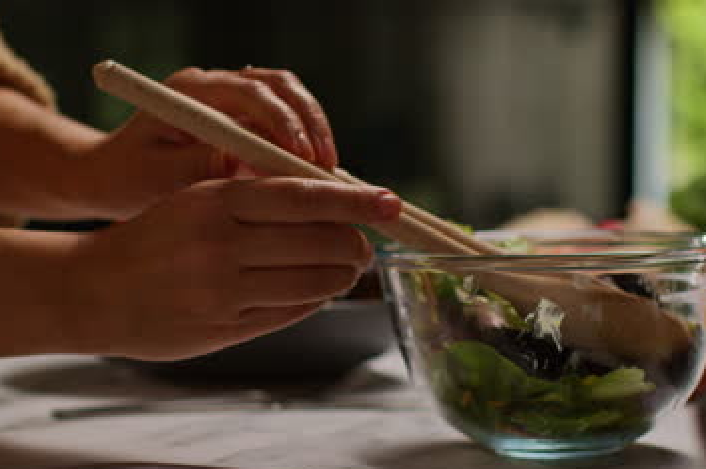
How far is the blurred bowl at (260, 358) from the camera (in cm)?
141.8
